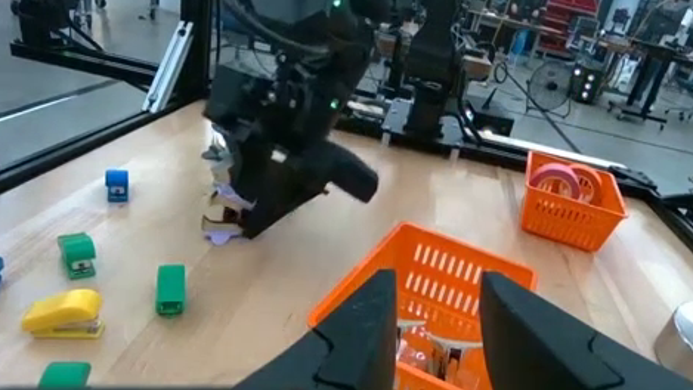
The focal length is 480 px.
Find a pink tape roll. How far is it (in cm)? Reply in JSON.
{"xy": [553, 178], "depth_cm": 58.6}
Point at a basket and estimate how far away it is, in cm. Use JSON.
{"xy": [563, 219], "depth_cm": 52.6}
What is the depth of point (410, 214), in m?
0.526
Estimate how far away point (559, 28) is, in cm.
372.3
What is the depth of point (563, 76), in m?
3.781
